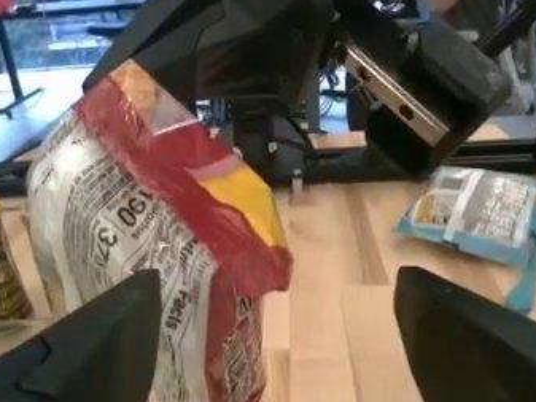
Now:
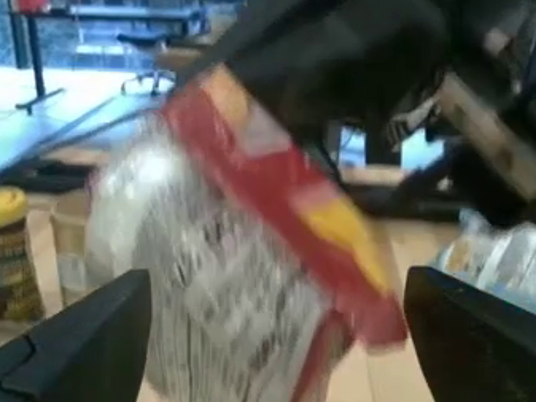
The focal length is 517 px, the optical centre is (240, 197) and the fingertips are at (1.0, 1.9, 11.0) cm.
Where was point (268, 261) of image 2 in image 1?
[173, 229]
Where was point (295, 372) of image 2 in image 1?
[203, 323]
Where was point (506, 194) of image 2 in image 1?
[421, 148]
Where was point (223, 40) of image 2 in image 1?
[132, 32]
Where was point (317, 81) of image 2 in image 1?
[221, 62]
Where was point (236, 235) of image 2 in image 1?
[146, 211]
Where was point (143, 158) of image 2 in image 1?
[61, 150]
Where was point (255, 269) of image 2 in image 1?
[162, 238]
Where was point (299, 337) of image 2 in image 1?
[200, 292]
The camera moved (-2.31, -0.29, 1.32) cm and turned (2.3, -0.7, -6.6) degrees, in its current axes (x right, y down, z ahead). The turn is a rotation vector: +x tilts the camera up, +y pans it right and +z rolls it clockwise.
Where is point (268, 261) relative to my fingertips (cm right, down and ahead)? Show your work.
Match in image 1: (173, 229)
Lens distortion: small
Corrected for the turn = (173, 229) rotated by (-2.3, 0.7, 6.6) degrees = (175, 242)
Shift in x = 175 − 268 = -93 px
Pixels from centre = 175 − 240 = -65 px
Depth = (focal length × move right − pixels from centre × move ahead) ÷ shift = (517 × (-2.31) − (-65) × 1.32) ÷ (-93) = (-1194.27 − (-85.8)) ÷ (-93) = -1108.47 ÷ (-93) = 11.9 cm
Right of the camera = (x − centre x) × depth ÷ focal length = (268 − 240) × 11.9 ÷ 517 = 0.6 cm
Down from the camera = (y − centre y) × depth ÷ focal length = (261 − 197) × 11.9 ÷ 517 = 1.5 cm
Offset = (right, down, depth) − fingertips = (0.6, 1.5, 11.9) − (1.0, 1.9, 11.0) = (-0.4, -0.4, 0.9) cm
Between the fingers? maybe
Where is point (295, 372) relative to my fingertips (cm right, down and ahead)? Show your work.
Match in image 1: (203, 323)
Lens distortion: small
Corrected for the turn = (203, 323) rotated by (-2.3, 0.7, 6.6) degrees = (193, 340)
Shift in x = 193 − 295 = -102 px
Pixels from centre = 193 − 240 = -47 px
Depth = (focal length × move right − pixels from centre × move ahead) ÷ shift = (517 × (-2.31) − (-47) × 1.32) ÷ (-102) = (-1194.27 − (-62.04)) ÷ (-102) = -1132.23 ÷ (-102) = 11.1 cm
Right of the camera = (x − centre x) × depth ÷ focal length = (295 − 240) × 11.1 ÷ 517 = 1.2 cm
Down from the camera = (y − centre y) × depth ÷ focal length = (372 − 197) × 11.1 ÷ 517 = 3.8 cm
Offset = (right, down, depth) − fingertips = (1.2, 3.8, 11.1) − (1.0, 1.9, 11.0) = (0.2, 1.9, 0.1) cm
Between the fingers? no
